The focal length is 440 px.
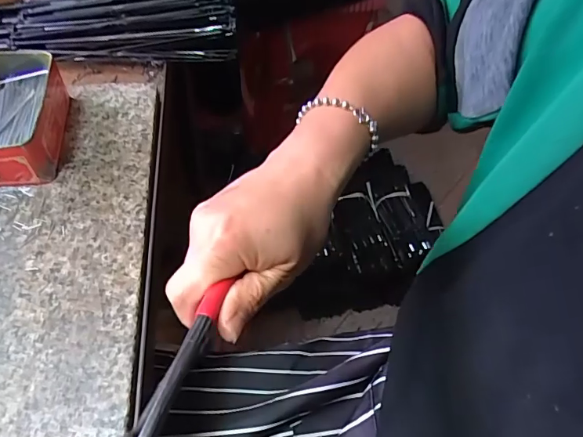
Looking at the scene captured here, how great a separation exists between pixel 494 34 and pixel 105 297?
0.314 metres

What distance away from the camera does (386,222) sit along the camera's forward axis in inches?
43.29

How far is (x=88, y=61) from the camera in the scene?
477 millimetres

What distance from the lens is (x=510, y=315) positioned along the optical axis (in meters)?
0.240

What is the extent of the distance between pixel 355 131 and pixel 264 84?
101.7cm

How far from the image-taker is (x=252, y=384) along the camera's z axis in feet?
1.402

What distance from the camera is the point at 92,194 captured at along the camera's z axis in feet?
1.201

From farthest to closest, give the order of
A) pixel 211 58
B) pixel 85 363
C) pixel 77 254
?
pixel 211 58, pixel 77 254, pixel 85 363

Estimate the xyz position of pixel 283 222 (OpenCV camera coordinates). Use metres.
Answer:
(-0.005, 0.003, 0.232)

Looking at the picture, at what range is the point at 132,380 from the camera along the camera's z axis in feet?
0.938

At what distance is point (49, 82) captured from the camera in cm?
39.3

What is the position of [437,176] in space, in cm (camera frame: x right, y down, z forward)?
(45.3, -12.9, 145.2)

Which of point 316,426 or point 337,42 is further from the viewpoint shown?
point 337,42

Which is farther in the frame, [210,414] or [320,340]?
[320,340]

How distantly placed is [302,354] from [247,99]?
0.969m

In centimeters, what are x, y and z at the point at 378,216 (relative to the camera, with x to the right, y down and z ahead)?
(20.9, -0.3, 110.8)

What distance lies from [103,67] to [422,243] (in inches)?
31.56

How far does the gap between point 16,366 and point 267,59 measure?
101.1cm

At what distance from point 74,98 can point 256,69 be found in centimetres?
79.2

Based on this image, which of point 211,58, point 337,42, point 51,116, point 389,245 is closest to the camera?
point 51,116

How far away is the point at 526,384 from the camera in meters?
0.219

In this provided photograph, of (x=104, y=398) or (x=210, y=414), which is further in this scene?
(x=210, y=414)

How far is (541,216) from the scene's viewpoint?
24.6cm
